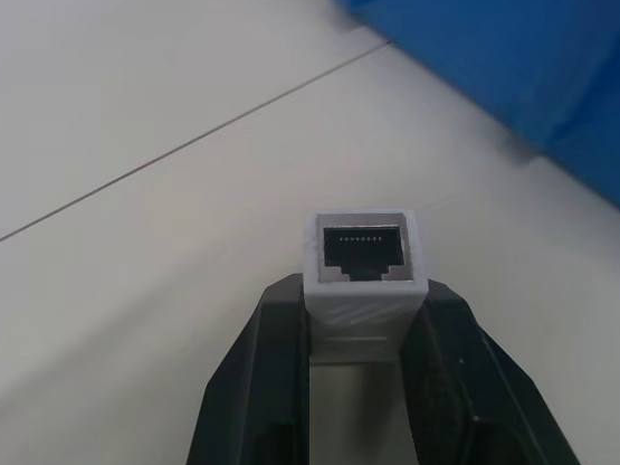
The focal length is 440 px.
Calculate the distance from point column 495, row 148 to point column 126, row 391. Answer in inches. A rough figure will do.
5in.
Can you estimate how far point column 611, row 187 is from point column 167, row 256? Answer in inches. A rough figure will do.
5in.
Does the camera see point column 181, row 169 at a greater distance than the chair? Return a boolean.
This image doesn't seem to have a chair in it.
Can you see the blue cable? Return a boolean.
False
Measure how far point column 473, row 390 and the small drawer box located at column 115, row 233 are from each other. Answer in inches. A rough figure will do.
The camera can't see the small drawer box from here.
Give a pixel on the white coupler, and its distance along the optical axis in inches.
column 364, row 272, 3in
